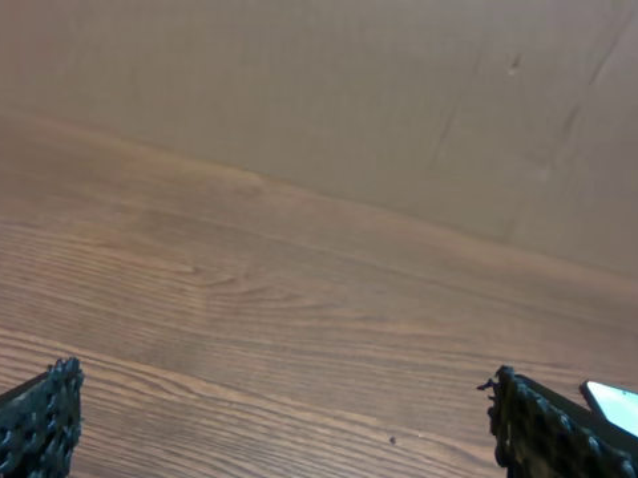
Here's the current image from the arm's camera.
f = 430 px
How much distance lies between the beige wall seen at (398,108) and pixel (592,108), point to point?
About 24.0 centimeters.
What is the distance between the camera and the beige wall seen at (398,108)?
About 56.2 centimeters.
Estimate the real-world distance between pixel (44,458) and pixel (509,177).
About 62.5 centimeters.
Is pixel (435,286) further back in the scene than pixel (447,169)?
No.
